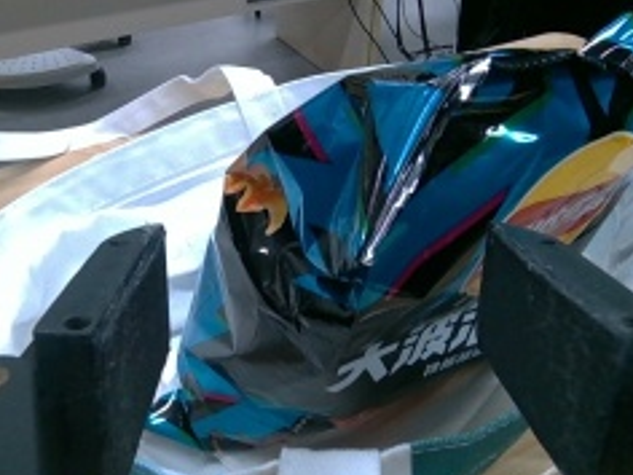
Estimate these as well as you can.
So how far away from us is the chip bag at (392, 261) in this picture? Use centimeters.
The camera is 13.4 centimeters from the chip bag at (392, 261).

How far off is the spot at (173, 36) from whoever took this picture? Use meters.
I'd say 2.054 meters.

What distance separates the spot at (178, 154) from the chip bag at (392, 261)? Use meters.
About 0.214 meters apart.

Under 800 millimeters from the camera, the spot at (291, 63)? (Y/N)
N

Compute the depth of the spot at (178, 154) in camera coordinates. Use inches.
Roughly 12.6 inches from the viewpoint.

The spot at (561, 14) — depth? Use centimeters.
About 150.3 centimeters from the camera.

